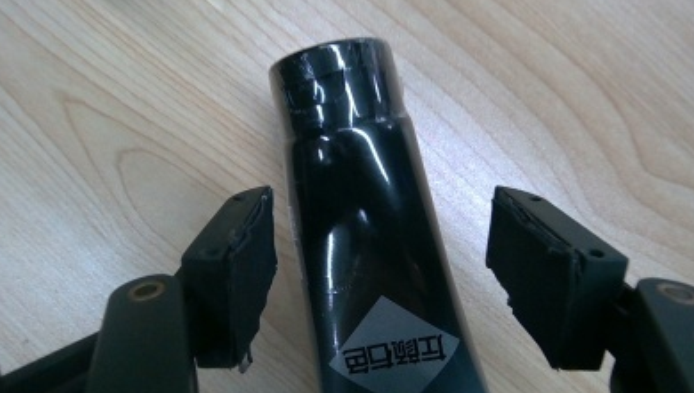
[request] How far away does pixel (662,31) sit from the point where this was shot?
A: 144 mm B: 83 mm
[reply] A
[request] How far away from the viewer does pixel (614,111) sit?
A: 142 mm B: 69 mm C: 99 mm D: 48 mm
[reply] A
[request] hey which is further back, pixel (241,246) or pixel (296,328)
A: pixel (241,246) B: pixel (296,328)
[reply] B
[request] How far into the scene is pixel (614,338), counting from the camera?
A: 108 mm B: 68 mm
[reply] B
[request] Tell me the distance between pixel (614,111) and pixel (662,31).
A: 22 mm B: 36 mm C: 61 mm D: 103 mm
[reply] B
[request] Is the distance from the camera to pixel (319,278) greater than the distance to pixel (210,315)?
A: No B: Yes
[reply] B
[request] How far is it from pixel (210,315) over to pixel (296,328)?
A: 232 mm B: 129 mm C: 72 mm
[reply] C
